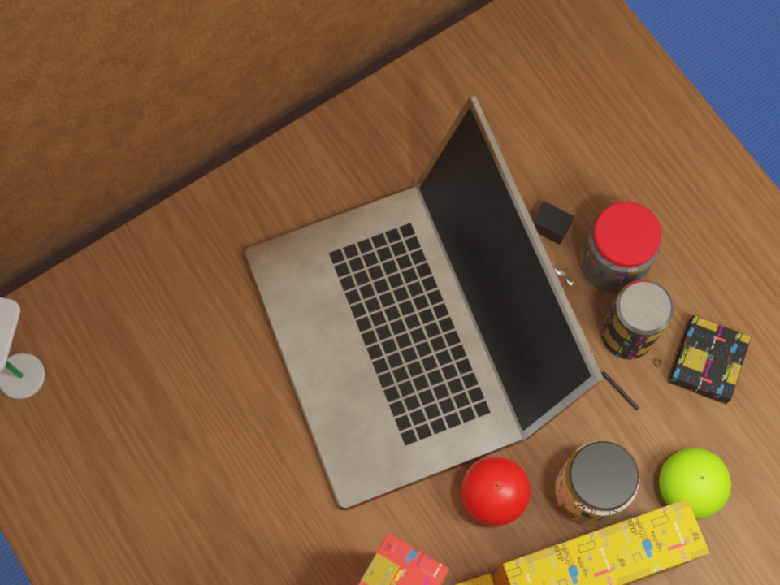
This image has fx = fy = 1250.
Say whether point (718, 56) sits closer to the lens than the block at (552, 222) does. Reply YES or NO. NO
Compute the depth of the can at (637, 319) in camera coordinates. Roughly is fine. Around 1.4 m
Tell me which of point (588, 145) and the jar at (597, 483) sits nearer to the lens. The jar at (597, 483)
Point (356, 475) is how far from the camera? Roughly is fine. Around 1.5 m
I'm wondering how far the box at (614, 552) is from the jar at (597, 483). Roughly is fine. Around 0.1 m
